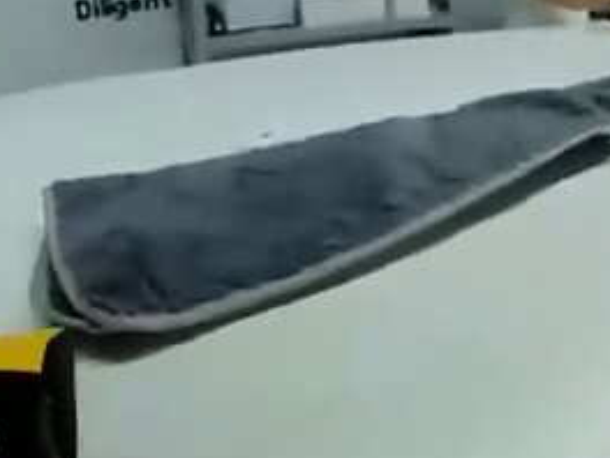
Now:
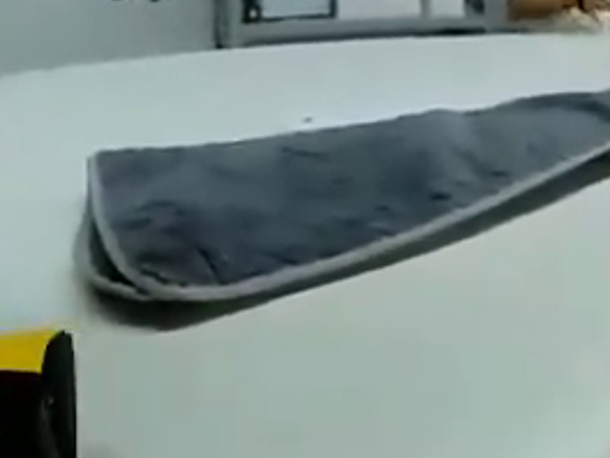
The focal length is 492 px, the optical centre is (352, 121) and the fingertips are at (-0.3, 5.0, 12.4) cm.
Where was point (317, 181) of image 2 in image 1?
[272, 199]
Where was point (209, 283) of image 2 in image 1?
[158, 312]
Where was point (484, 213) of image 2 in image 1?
[441, 222]
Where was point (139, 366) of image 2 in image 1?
[105, 395]
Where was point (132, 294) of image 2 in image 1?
[85, 328]
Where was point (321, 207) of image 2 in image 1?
[275, 226]
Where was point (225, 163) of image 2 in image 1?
[180, 186]
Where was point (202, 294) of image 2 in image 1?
[152, 324]
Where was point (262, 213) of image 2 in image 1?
[215, 237]
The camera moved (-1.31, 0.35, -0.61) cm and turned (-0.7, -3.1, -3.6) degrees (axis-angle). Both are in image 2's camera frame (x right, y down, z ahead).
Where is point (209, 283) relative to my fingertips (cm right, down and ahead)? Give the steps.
In image 1: (158, 312)
Lens distortion: too large to triangulate
Estimated depth ~ 18.3 cm
Right of the camera ~ -5.7 cm
Down from the camera ~ 6.5 cm
From the fingertips = (right, down, depth) - fingertips = (-5.7, 6.5, 18.3) - (-0.3, 5.0, 12.4) = (-5.4, 1.5, 5.9) cm
Between the fingers? no
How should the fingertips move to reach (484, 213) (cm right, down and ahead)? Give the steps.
In image 1: (441, 222)
Lens distortion: too large to triangulate
Estimated depth ~ 26.7 cm
Right of the camera ~ 7.4 cm
Down from the camera ~ 5.2 cm
From the fingertips = (right, down, depth) - fingertips = (7.4, 5.2, 26.7) - (-0.3, 5.0, 12.4) = (7.7, 0.2, 14.3) cm
Between the fingers? no
